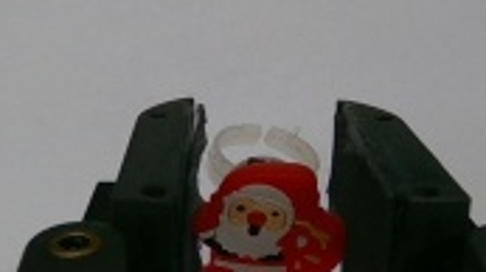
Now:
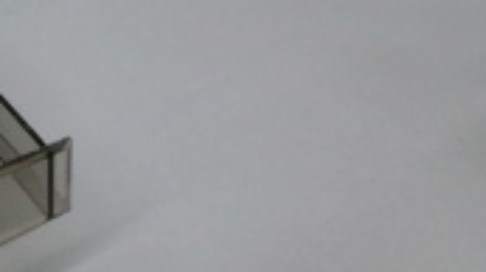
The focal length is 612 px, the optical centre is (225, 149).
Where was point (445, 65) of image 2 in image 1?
out of view
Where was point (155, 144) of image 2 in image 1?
out of view
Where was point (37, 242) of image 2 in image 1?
out of view
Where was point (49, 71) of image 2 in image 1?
out of view
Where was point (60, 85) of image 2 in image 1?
out of view
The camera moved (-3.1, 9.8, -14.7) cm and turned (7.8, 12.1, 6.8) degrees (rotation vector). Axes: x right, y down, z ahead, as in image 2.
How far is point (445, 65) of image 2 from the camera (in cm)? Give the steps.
In image 1: out of view, so can't triangulate
Depth ~ 39.7 cm
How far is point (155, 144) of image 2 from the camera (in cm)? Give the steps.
In image 1: out of view, so can't triangulate
Depth ~ 30.1 cm
